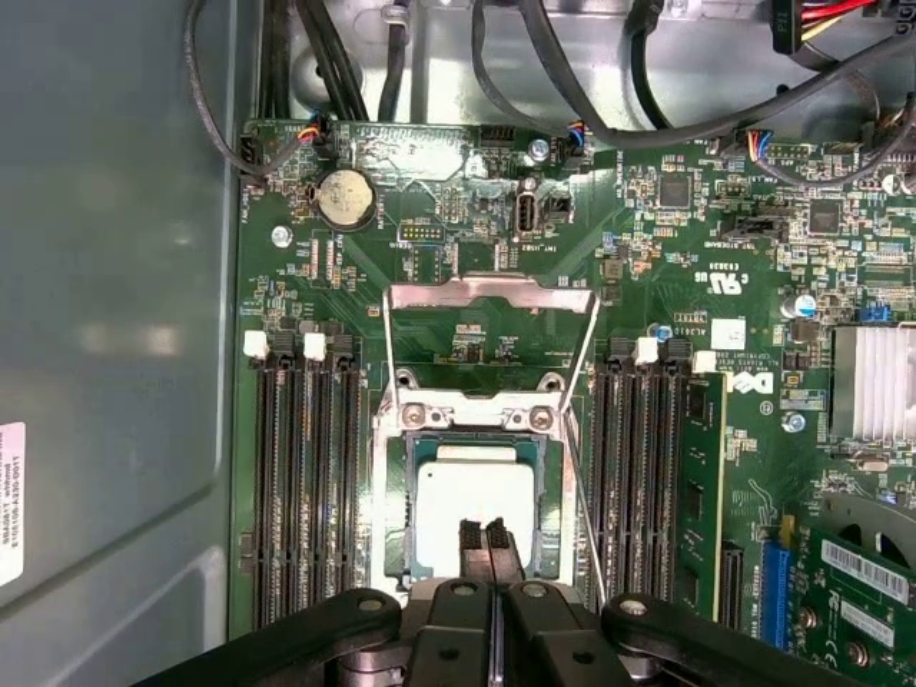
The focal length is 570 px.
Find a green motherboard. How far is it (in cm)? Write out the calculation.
Location: (481, 308)
Edges: (237, 374), (895, 419)
Size in the image = √((895 − 237)² + (419 − 374)²) = 660 px
True size ≈ 24.5 cm
Distance from the camera = focal length × true size ÷ size in the image = 570 × 24.5 ÷ 660 = 21.2 cm
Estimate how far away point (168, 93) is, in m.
0.159
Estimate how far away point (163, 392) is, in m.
0.164
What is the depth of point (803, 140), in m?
0.216
